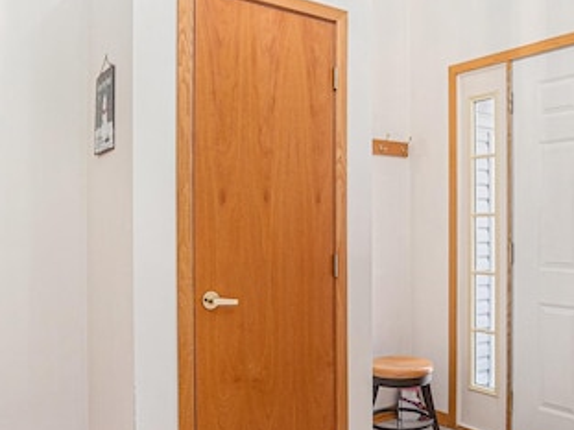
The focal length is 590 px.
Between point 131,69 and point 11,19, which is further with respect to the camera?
point 11,19

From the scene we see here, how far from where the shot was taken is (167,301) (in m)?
2.26

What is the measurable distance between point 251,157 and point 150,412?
1.03m

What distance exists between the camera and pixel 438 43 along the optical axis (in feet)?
11.9

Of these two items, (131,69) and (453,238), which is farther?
(453,238)

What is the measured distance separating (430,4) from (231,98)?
193 cm

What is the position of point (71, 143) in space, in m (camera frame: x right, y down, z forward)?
(-0.94, -0.32, 2.84)

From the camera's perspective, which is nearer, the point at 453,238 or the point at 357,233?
the point at 357,233

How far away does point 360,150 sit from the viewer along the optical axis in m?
2.71

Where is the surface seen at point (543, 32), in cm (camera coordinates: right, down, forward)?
(134, -96, 296)

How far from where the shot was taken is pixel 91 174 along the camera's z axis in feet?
9.24

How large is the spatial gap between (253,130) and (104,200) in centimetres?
68

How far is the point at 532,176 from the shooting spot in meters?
3.00

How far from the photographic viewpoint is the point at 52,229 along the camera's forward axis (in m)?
2.80

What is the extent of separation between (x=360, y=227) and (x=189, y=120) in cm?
89

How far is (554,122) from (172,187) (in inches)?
75.7

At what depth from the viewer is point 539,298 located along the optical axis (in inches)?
116

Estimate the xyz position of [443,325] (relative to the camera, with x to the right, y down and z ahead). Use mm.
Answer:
(963, 679, 3521)

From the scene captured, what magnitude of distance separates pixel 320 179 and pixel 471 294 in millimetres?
1360

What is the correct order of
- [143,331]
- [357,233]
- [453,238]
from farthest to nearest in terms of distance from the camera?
[453,238] > [357,233] > [143,331]

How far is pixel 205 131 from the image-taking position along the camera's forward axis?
236 cm

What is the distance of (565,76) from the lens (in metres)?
2.84

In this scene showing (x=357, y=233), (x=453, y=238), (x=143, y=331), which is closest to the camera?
(x=143, y=331)
